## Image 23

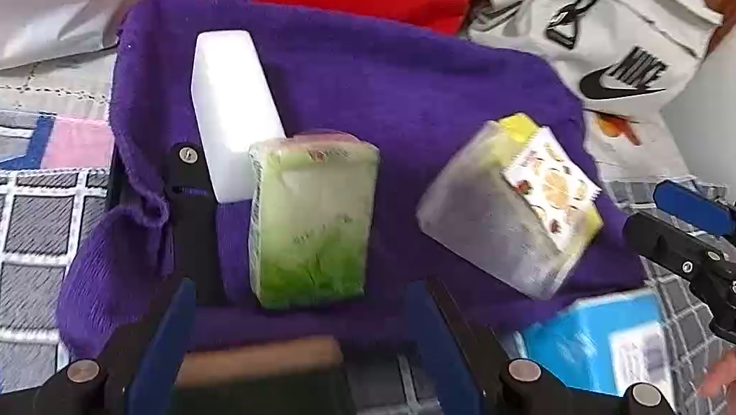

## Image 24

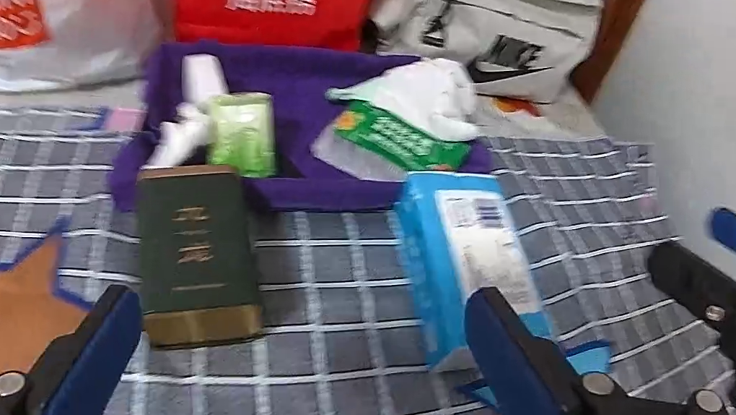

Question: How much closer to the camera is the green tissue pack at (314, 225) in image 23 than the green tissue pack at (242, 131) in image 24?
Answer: 19 centimeters

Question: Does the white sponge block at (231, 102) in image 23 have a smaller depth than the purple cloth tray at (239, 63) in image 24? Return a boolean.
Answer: true

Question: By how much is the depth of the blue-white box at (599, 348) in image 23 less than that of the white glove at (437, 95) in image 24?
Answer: 23 centimeters

